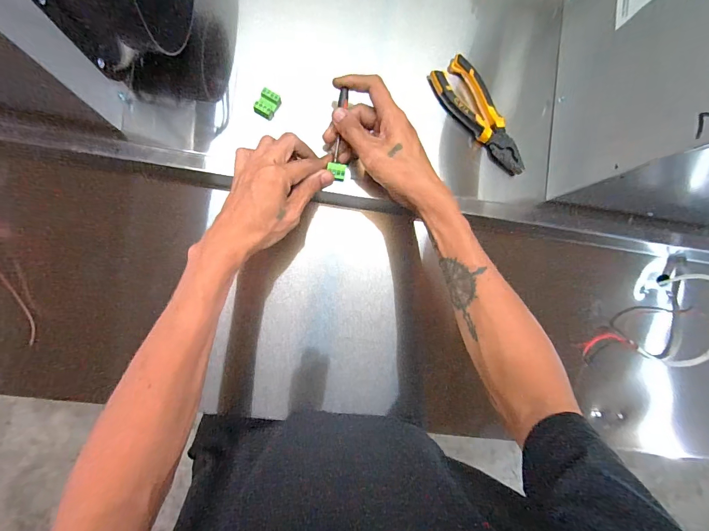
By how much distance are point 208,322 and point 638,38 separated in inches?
19.44

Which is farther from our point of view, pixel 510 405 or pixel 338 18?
pixel 338 18

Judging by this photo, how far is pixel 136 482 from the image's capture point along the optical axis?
276 millimetres

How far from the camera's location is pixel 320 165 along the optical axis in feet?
1.294

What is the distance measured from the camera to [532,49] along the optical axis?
530 mm

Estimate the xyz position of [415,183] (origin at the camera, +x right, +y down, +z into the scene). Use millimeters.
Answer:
(62, -83, 362)

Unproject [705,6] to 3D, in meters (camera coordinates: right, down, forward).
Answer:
(0.280, -0.207, 0.286)

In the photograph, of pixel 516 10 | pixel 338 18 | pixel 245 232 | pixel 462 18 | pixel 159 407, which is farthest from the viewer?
pixel 338 18

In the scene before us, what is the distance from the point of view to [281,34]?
736mm

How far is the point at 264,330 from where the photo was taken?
26.60 inches

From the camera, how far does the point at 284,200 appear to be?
366 mm

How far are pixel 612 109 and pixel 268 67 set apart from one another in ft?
2.137

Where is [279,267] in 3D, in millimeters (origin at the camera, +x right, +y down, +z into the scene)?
(-131, 3, 628)

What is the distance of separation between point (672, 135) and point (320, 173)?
0.318m

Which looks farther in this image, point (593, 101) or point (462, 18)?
point (462, 18)

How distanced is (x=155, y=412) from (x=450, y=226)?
31.2cm

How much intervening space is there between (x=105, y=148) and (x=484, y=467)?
63.0 centimetres

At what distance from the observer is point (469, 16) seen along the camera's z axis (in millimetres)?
625

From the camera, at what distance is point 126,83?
1.313ft

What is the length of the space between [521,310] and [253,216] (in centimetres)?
28.0

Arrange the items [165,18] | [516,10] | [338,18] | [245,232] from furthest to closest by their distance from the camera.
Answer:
1. [338,18]
2. [516,10]
3. [165,18]
4. [245,232]

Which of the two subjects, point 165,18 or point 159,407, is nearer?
point 159,407

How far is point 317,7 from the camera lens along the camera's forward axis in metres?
0.708
